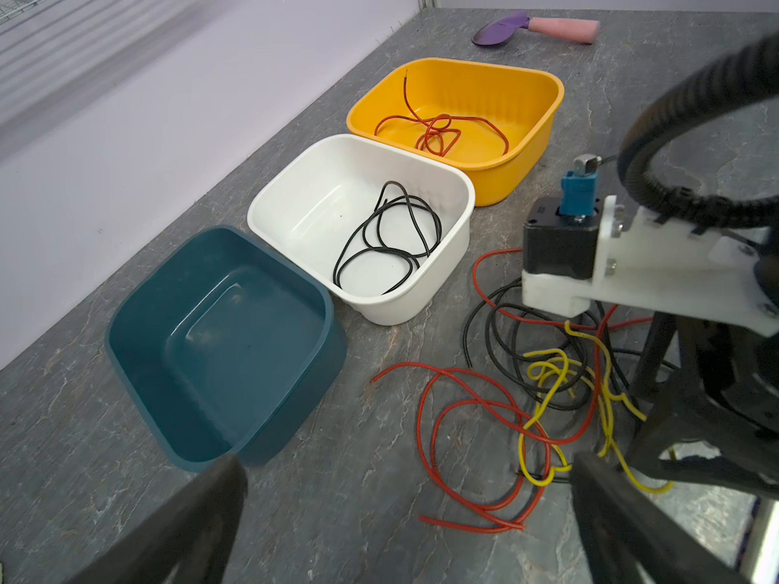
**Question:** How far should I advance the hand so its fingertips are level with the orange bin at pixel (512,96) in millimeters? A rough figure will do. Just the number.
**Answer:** 401

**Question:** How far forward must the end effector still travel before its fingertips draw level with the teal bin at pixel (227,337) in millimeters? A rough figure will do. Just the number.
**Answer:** 249

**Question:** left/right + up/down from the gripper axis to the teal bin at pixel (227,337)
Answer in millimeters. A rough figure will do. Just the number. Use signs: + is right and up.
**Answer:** -192, -126

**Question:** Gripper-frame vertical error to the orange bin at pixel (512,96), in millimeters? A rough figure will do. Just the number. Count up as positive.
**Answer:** 103

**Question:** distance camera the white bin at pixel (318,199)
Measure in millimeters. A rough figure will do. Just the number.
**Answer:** 443

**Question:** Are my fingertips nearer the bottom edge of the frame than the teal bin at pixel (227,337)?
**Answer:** yes

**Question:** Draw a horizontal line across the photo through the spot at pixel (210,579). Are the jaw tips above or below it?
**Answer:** above

